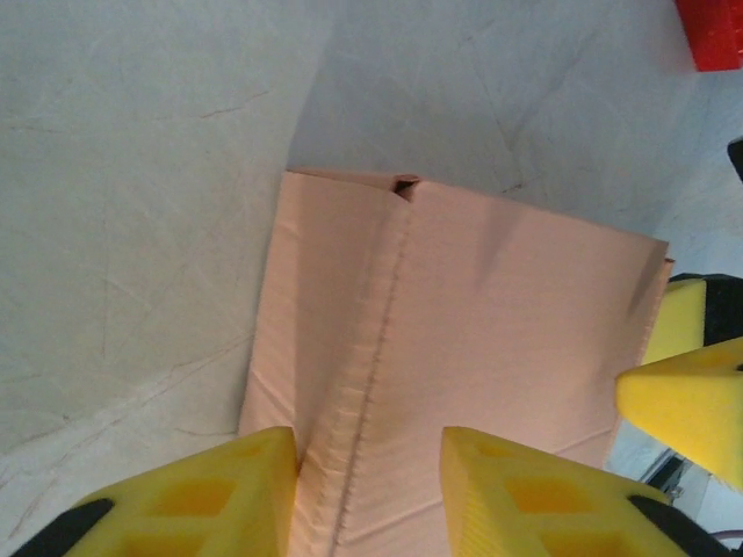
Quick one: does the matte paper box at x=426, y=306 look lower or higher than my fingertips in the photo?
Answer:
higher
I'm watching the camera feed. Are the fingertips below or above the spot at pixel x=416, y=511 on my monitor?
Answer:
above
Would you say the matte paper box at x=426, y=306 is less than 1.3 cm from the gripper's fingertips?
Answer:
no
